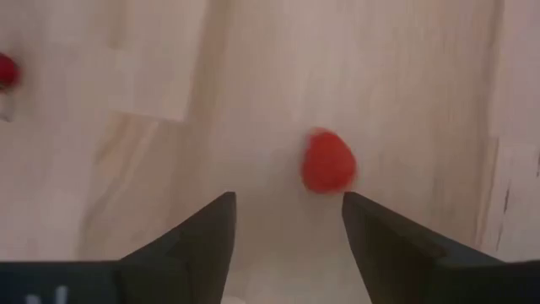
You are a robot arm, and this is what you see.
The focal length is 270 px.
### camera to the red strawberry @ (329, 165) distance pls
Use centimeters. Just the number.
11.4

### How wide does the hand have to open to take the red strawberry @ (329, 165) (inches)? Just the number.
0.9

